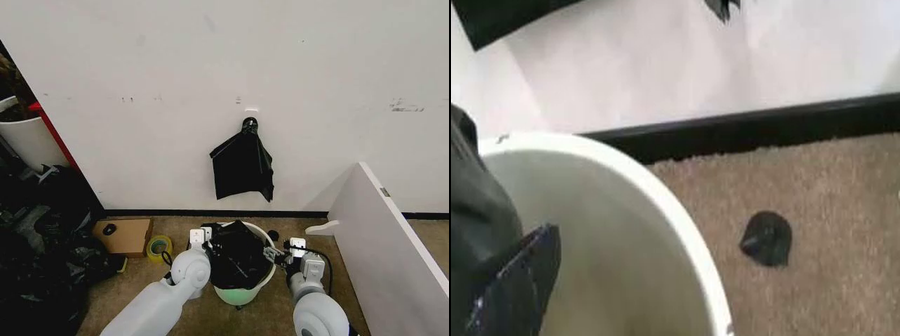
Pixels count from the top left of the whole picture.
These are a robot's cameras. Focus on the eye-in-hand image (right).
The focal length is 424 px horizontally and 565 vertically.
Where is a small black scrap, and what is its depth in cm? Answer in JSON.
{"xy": [767, 236], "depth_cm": 54.7}
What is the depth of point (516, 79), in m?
0.516
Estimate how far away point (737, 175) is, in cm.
59.0
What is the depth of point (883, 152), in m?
0.584
